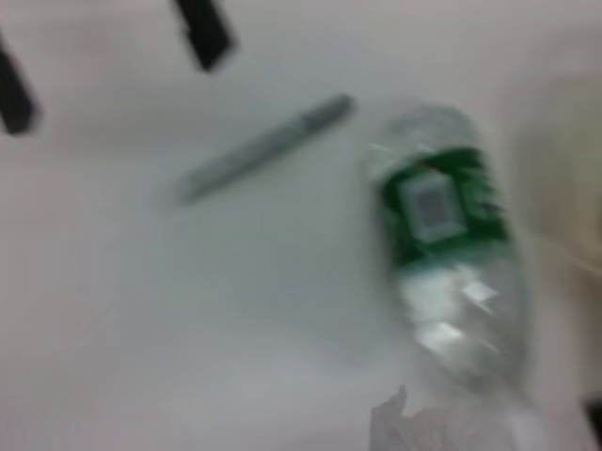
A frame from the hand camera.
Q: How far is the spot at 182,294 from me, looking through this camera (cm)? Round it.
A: 29 centimeters
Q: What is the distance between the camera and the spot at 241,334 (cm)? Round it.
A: 29 centimeters
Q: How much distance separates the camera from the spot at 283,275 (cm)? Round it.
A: 31 centimeters
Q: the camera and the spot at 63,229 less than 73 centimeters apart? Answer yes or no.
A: yes
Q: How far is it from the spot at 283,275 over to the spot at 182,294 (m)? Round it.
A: 0.05 meters
